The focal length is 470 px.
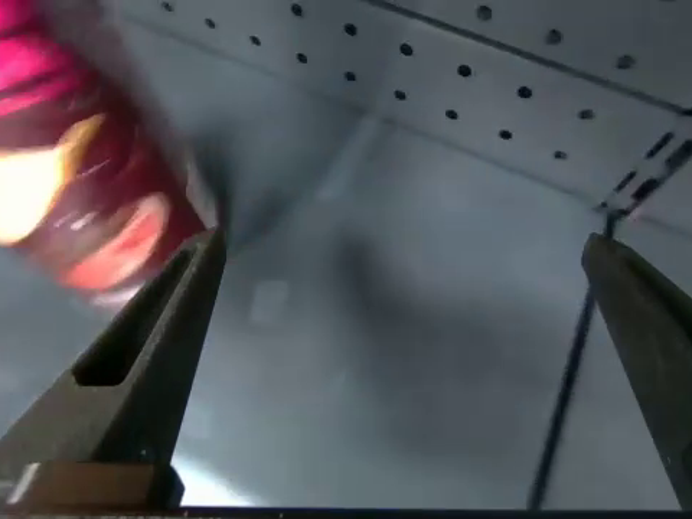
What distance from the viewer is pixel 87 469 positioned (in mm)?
62

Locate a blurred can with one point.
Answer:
(43, 173)

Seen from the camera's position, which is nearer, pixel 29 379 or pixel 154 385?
pixel 154 385

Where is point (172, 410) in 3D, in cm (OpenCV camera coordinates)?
(-3.2, 2.8, 9.0)

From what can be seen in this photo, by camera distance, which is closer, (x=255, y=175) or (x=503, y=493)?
(x=503, y=493)

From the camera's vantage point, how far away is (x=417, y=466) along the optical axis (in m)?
0.171

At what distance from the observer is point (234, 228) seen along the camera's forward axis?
8.53 inches

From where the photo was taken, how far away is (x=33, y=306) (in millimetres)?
210

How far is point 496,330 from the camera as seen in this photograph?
0.189 meters

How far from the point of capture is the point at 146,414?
78 millimetres

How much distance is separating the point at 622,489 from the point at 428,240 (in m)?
0.119

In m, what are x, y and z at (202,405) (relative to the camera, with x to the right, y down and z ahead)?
(-0.055, 0.056, 0.184)

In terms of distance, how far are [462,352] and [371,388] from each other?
0.039 meters

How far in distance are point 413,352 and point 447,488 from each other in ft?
0.167

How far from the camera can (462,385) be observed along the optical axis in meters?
0.182

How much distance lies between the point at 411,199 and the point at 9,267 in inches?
7.23

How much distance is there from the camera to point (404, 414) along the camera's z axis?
17.9cm

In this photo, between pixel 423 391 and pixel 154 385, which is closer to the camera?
pixel 154 385
